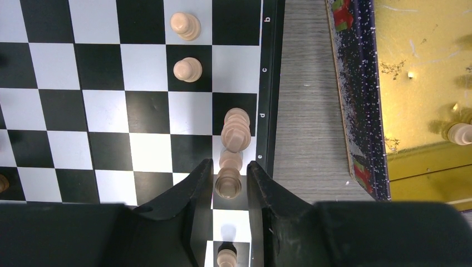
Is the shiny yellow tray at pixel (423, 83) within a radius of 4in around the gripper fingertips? no
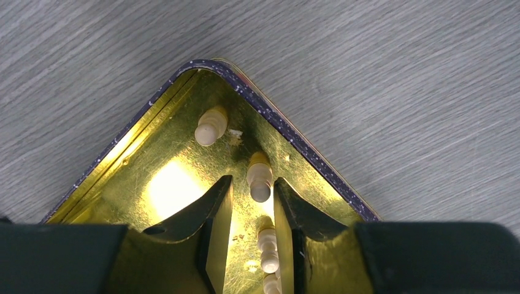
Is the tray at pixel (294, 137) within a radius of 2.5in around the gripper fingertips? yes
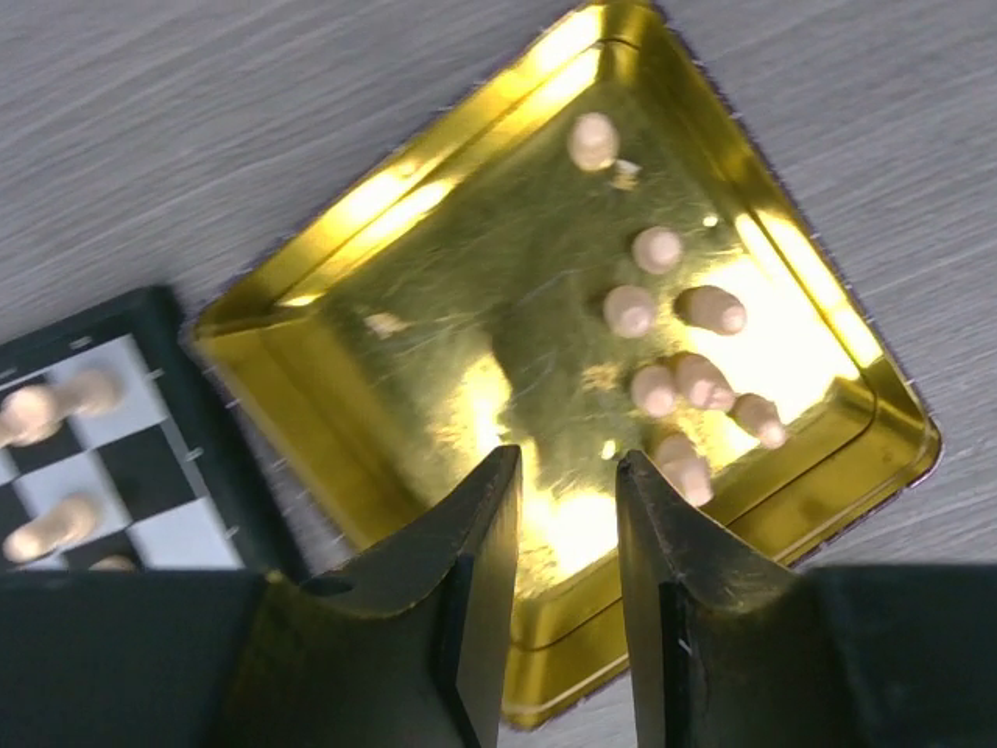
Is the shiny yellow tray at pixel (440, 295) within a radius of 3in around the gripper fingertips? no
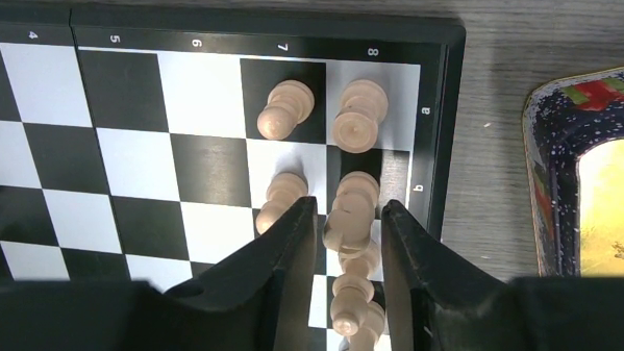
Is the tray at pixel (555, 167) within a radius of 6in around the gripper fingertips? yes
